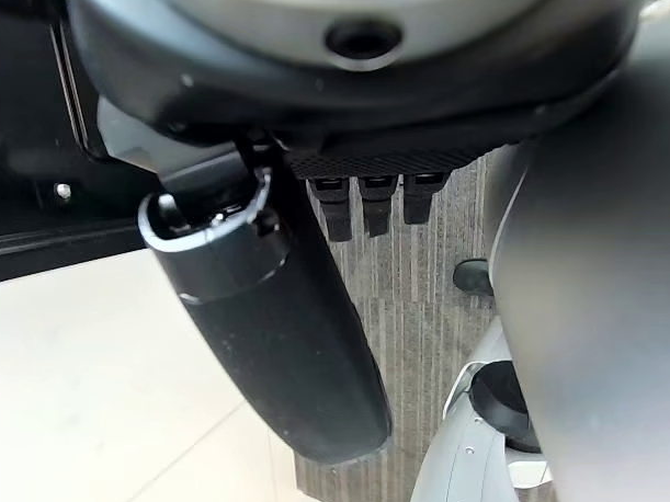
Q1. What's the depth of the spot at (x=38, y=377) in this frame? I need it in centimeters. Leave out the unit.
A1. 37.6

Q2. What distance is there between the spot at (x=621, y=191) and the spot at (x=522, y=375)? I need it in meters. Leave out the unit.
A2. 0.063

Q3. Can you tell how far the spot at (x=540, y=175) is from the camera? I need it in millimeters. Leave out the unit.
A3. 100

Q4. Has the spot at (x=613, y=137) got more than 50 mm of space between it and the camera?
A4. Yes

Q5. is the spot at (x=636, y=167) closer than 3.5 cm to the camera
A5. No

